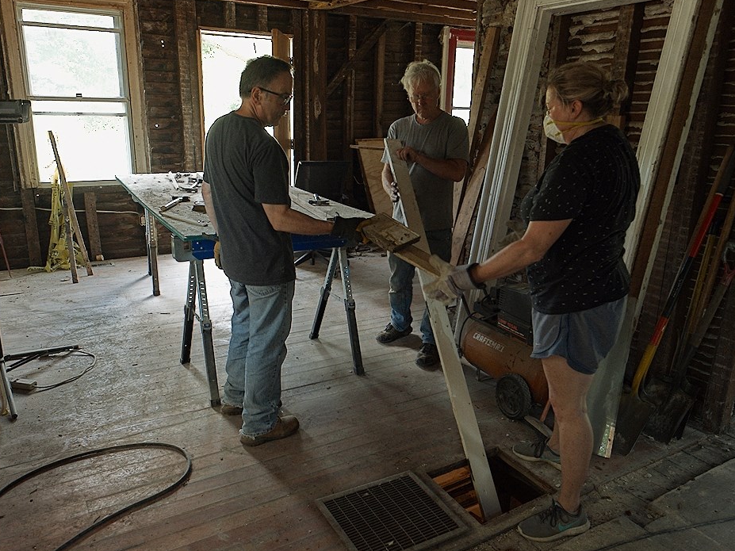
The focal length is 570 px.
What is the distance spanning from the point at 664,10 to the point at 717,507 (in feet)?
7.29

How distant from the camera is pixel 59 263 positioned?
17.5 feet

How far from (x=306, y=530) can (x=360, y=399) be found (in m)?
1.01

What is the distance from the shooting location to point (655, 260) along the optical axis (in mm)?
2802

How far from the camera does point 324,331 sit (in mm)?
3917

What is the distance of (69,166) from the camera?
5.51 meters

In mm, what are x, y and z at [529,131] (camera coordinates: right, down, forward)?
(1021, -911, 3584)

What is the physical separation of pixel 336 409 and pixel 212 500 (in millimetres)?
861

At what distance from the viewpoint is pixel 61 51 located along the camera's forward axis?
5.24 metres

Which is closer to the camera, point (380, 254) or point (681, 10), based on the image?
point (681, 10)

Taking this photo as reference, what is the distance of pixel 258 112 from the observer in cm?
221

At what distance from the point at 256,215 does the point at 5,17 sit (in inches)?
168

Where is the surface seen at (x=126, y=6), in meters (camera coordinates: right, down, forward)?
(-2.27, -2.53, 5.33)

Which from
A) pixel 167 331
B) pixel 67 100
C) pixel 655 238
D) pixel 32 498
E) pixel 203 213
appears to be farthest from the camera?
pixel 67 100

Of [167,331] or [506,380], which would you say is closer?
[506,380]

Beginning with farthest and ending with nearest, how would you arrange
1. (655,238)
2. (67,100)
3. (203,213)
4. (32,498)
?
(67,100) > (203,213) > (655,238) > (32,498)

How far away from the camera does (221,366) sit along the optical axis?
11.0ft

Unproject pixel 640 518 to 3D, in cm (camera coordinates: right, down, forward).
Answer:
(101, 90, 210)

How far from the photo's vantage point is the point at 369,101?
6881 mm

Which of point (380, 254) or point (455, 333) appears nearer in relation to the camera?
point (455, 333)

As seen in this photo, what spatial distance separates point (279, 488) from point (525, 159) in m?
2.52

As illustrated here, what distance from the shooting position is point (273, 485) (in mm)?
2271

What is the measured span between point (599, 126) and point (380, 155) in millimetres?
4948
